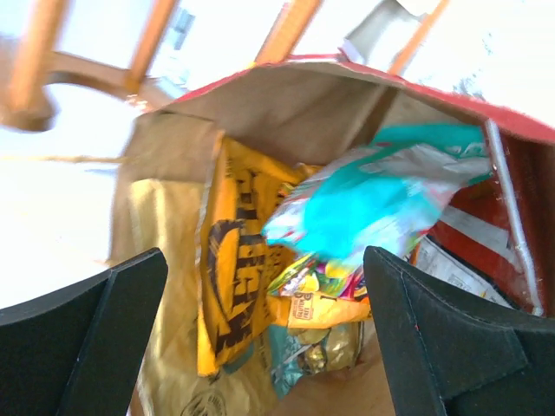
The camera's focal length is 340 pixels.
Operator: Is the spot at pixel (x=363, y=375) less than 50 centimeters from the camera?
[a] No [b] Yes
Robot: b
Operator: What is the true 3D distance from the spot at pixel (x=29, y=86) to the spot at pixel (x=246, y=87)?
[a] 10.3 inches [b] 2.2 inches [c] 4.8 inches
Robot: c
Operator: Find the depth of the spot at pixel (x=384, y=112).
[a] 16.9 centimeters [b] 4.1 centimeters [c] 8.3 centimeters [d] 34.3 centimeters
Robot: d
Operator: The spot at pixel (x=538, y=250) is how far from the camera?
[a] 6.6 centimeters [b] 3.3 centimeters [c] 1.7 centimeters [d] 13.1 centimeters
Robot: d
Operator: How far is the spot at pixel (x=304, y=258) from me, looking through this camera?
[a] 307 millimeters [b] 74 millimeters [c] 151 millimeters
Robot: a
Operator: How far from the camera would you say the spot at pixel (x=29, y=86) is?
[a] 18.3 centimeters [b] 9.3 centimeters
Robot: a
